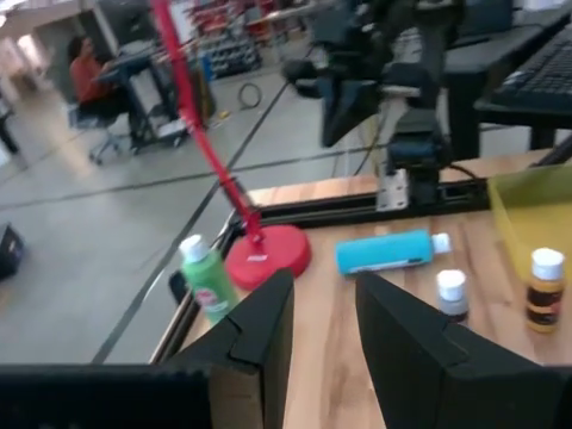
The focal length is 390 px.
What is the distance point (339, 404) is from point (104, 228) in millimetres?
2901

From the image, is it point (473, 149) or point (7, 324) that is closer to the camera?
point (473, 149)

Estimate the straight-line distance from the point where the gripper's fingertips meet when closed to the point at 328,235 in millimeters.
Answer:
581

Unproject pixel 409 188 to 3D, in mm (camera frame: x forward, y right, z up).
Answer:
(669, 214, 44)

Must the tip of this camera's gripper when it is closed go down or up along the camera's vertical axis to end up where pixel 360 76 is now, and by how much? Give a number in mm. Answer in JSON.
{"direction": "up", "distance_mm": 173}

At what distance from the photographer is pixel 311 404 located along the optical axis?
42.7 centimetres

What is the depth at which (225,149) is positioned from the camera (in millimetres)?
3667

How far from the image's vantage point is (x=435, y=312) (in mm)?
77

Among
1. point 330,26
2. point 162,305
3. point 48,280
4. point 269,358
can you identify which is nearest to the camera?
point 269,358

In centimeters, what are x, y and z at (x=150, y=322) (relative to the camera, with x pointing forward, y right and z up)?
(190.6, -66.9, -53.4)

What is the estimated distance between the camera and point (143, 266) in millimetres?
2361

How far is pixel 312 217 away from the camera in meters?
0.723

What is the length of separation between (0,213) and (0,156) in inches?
63.23

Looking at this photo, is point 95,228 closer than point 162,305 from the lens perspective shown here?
No

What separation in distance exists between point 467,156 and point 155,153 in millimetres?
3661

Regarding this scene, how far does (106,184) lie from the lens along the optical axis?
12.125ft

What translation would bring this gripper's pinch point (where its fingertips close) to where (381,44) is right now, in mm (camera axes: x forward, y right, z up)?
(324, 97, 211)

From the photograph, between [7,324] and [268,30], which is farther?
[268,30]

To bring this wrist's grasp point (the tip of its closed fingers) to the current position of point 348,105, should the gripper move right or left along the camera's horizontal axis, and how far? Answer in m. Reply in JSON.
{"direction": "right", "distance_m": 0.059}

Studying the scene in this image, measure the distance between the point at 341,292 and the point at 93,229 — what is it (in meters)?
2.863

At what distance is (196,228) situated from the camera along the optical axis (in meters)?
2.572

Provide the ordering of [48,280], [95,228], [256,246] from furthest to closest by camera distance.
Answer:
[95,228], [48,280], [256,246]

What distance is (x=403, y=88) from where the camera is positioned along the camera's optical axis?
0.412m

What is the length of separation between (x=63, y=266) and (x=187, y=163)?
1.431 metres

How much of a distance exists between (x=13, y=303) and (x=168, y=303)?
3.792 feet

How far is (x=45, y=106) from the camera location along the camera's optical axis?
5.186 m

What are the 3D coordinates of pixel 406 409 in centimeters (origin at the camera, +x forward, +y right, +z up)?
(7.1, 2.3, -3.6)
